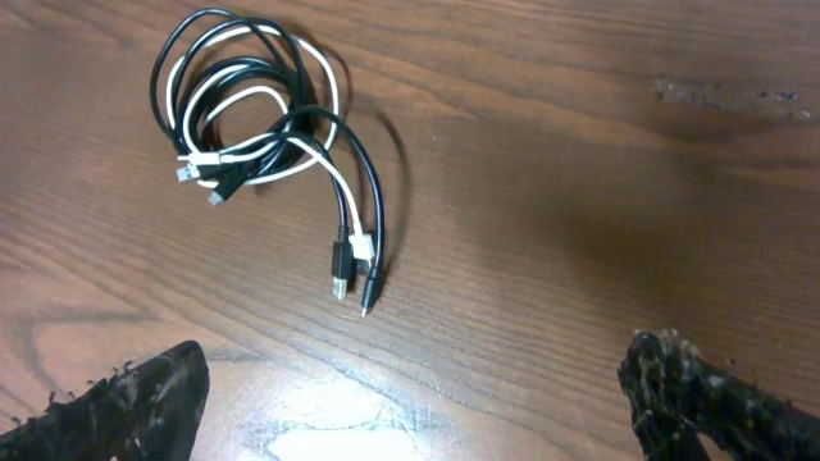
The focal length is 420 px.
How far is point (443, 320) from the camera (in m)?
0.238
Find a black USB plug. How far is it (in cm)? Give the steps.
Position in the image: (342, 249)
Edges: (339, 300), (344, 227)
Size in pixels = √((344 − 339)² + (300 − 227)²) = 73 px
Actual size ≈ 4.4 cm
Depth = focal length × actual size / size in pixels = 420 × 4.4 / 73 = 25.3 cm
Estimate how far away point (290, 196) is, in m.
0.269
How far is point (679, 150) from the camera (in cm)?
23.5
